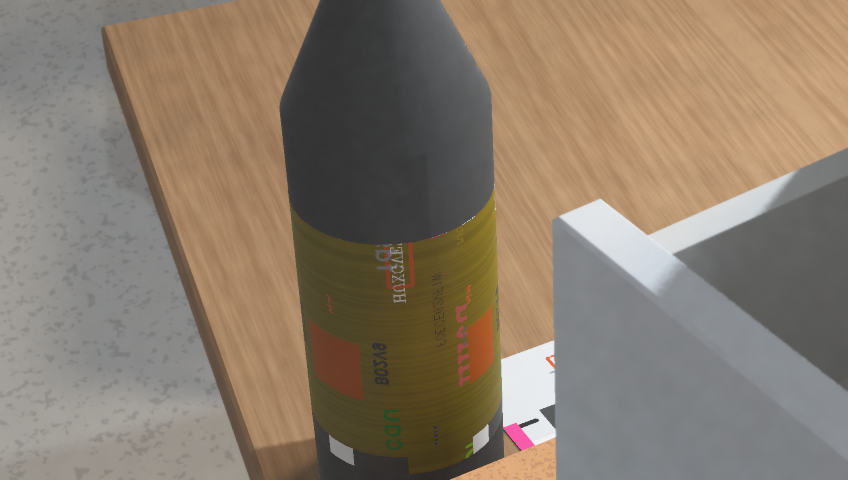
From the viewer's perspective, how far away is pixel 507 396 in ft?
2.898

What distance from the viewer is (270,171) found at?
3.388ft

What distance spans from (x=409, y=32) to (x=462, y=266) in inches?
3.71

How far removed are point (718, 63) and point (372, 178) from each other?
430mm

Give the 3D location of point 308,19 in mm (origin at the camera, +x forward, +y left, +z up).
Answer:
(1153, 65, 124)

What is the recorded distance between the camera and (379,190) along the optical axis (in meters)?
0.711

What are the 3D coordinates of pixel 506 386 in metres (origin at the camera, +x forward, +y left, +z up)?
(0.889, -0.036, -0.063)

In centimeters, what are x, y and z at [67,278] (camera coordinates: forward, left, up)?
(230.6, 40.0, -4.3)

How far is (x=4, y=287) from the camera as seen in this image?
7.541ft

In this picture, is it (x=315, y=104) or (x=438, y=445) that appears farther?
(x=438, y=445)

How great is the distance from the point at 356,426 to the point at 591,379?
369mm

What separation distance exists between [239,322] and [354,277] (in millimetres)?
209

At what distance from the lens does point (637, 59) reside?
3.613 ft

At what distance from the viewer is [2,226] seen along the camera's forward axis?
7.854 ft

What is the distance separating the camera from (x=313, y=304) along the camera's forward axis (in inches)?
29.94

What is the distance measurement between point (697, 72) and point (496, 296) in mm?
351

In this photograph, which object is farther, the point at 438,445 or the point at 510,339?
the point at 510,339

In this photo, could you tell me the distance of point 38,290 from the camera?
2291mm

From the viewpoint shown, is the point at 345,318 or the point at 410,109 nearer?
the point at 410,109

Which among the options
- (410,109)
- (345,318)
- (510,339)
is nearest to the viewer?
(410,109)

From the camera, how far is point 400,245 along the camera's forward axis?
2.379 feet

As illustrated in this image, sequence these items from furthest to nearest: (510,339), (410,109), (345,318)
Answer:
1. (510,339)
2. (345,318)
3. (410,109)

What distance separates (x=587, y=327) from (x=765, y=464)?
55 mm
